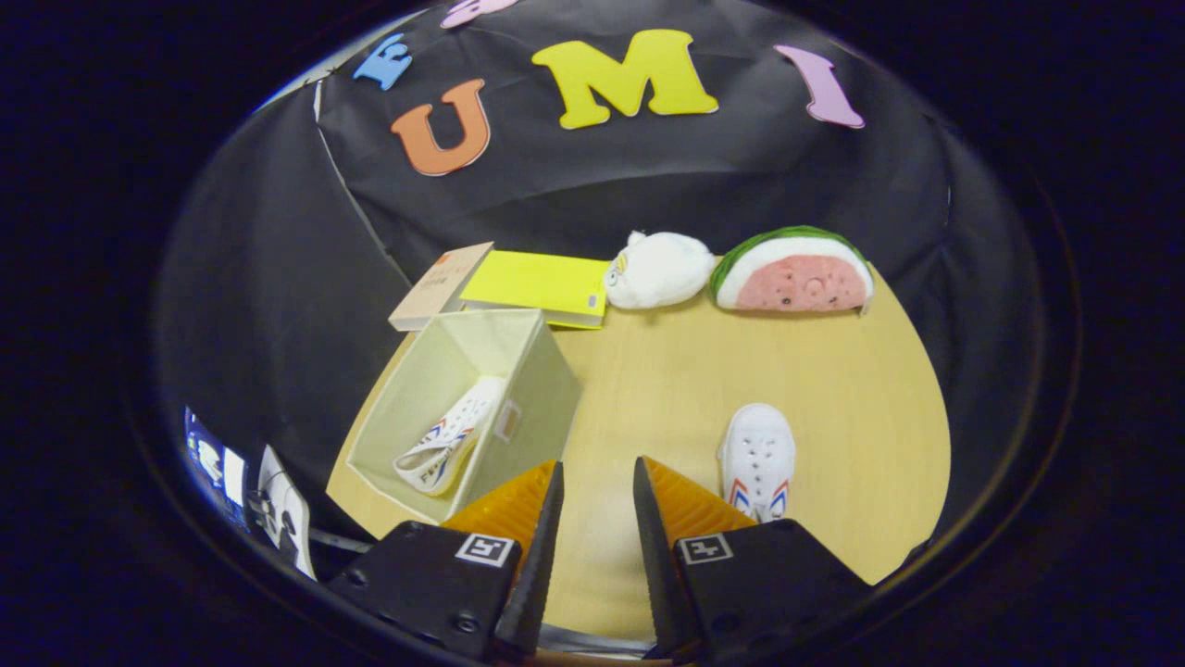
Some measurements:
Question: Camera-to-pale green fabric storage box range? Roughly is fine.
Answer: 33 cm

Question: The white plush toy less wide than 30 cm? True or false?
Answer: true

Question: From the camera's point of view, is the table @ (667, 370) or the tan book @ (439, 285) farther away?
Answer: the tan book

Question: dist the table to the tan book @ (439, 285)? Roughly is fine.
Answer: 48 cm

